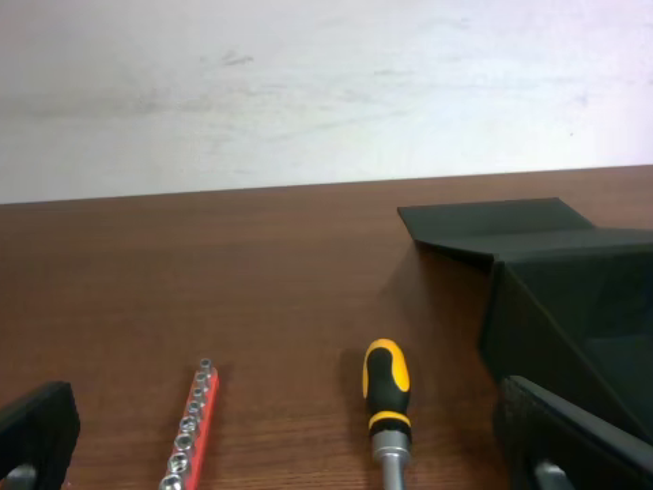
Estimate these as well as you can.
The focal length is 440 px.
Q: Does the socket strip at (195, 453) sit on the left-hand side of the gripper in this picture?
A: Yes.
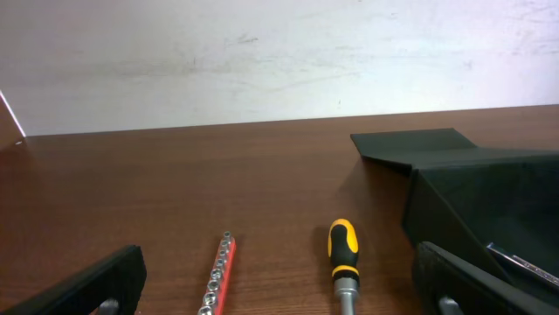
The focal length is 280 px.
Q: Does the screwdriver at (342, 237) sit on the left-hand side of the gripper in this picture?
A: No.
